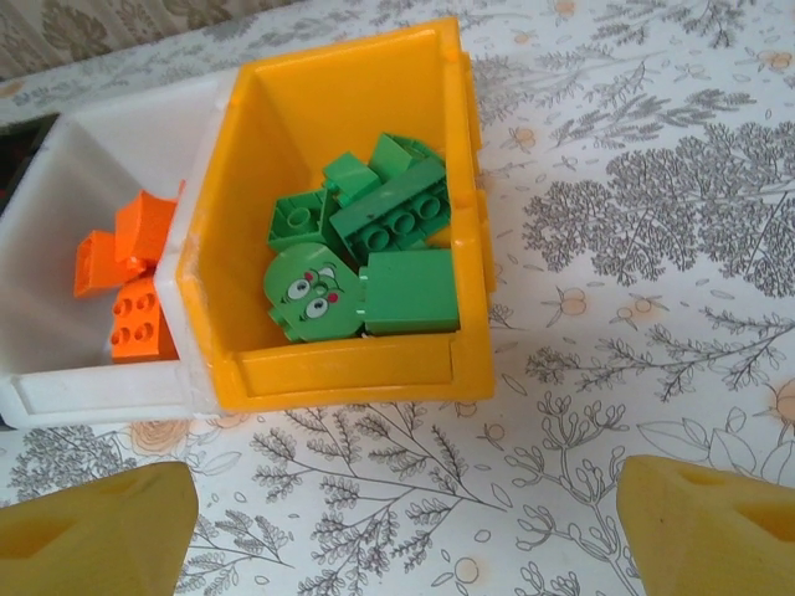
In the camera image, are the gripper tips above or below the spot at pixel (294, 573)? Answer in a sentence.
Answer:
The gripper tips appear above the spot at pixel (294, 573) in the camera image.
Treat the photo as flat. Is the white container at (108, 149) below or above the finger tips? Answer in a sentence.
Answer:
The white container at (108, 149) appears above the finger tips in the photo.
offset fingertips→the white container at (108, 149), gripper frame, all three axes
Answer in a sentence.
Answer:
Along the gripper's own axes, the white container is offset from the fingertips by 7.1 in left, 1.1 in up and 9.4 in forward.
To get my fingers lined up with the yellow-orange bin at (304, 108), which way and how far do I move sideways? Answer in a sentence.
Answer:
I need to move sideways to line up with the yellow-orange bin, and the move is 2.1 in left.
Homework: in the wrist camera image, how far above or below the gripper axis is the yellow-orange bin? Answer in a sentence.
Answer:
Viewed through the wrist-mounted camera, the yellow-orange bin is displaced vertically from the gripper's boresight by 2.1 in up.
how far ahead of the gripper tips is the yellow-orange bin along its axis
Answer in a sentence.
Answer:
For the fingertips to be even with the yellow-orange bin, the arm must advance 8.6 in.
